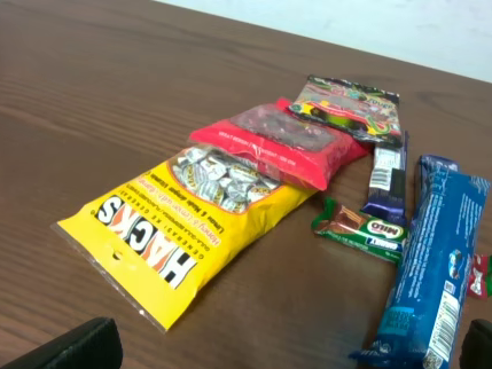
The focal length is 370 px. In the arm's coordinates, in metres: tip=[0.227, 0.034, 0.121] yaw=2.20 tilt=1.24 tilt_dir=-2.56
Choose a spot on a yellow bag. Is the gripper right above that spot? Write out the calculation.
Yellow bag: pixel (169, 227)
Where the gripper would land: below the picture
Offset right in the picture: about -0.066 m
Offset up in the picture: about 0.122 m
Picture right, in the arm's axes = (cos(yaw), sin(yaw)) = (cos(2.20), sin(2.20)) = (-0.589, 0.808)
Picture up, in the arm's axes = (-sin(yaw), cos(yaw)) = (-0.808, -0.589)
Move = offset right * picture right + offset up * picture up = -0.066 * (-0.589, 0.808) + 0.122 * (-0.808, -0.589) = (-0.060, -0.125) m
Goal = tip + move = (0.227, 0.034) + (-0.060, -0.125) = (0.167, -0.091) m
Length of the move = sqrt((-0.060)^2 + (-0.125)^2) = 0.139 m
Lined up (within 0.02 m)? 0.139 >= 0.02, so no
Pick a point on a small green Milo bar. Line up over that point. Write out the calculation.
Small green Milo bar: pixel (345, 225)
Where the gripper would land: below the picture
Offset right in the picture: about 0.060 m
Offset up in the picture: about 0.149 m
Picture right, in the arm's axes = (cos(yaw), sin(yaw)) = (cos(2.20), sin(2.20)) = (-0.589, 0.808)
Picture up, in the arm's axes = (-sin(yaw), cos(yaw)) = (-0.808, -0.589)
Move = offset right * picture right + offset up * picture up = 0.060 * (-0.589, 0.808) + 0.149 * (-0.808, -0.589) = (-0.156, -0.039) m
Goal = tip + move = (0.227, 0.034) + (-0.156, -0.039) = (0.071, -0.005) m
Length of the move = sqrt((-0.156)^2 + (-0.039)^2) = 0.161 m
Lined up to begin with (within 0.02 m)? 0.161 >= 0.02, so no
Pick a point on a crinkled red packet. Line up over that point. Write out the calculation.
Crinkled red packet: pixel (481, 290)
Where the gripper would land: below the picture
Offset right in the picture: about 0.160 m
Offset up in the picture: about 0.105 m
Picture right, in the arm's axes = (cos(yaw), sin(yaw)) = (cos(2.20), sin(2.20)) = (-0.589, 0.808)
Picture up, in the arm's axes = (-sin(yaw), cos(yaw)) = (-0.808, -0.589)
Move = offset right * picture right + offset up * picture up = 0.160 * (-0.589, 0.808) + 0.105 * (-0.808, -0.589) = (-0.179, 0.067) m
Goal = tip + move = (0.227, 0.034) + (-0.179, 0.067) = (0.048, 0.101) m
Length of the move = sqrt((-0.179)^2 + 0.067^2) = 0.191 m
Lined up to begin with (within 0.02 m)? 0.191 >= 0.02, so no
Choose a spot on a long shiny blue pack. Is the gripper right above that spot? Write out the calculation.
Long shiny blue pack: pixel (412, 348)
Where the gripper would land: below the picture
Offset right in the picture: about 0.082 m
Offset up in the picture: about 0.044 m
Picture right, in the arm's axes = (cos(yaw), sin(yaw)) = (cos(2.20), sin(2.20)) = (-0.589, 0.808)
Picture up, in the arm's axes = (-sin(yaw), cos(yaw)) = (-0.808, -0.589)
Move = offset right * picture right + offset up * picture up = 0.082 * (-0.589, 0.808) + 0.044 * (-0.808, -0.589) = (-0.084, 0.040) m
Goal = tip + move = (0.227, 0.034) + (-0.084, 0.040) = (0.143, 0.074) m
Length of the move = sqrt((-0.084)^2 + 0.040^2) = 0.093 m
Lined up (within 0.02 m)? 0.093 >= 0.02, so no
